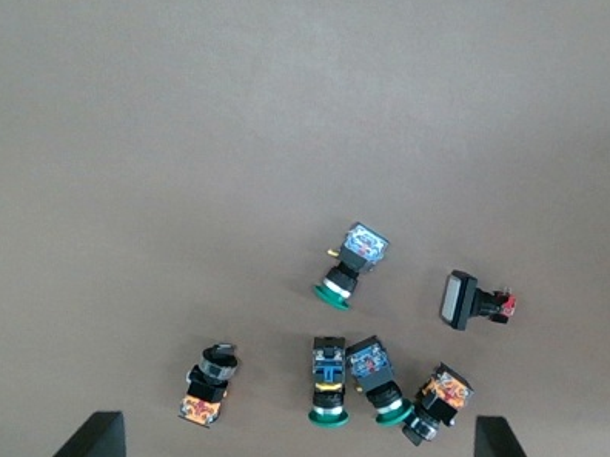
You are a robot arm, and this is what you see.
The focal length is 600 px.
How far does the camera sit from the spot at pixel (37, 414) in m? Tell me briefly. Close to 0.60 m.
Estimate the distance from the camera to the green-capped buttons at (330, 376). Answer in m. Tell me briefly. Somewhere near 0.55 m.
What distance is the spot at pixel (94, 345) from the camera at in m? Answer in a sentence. The depth is 0.59 m.
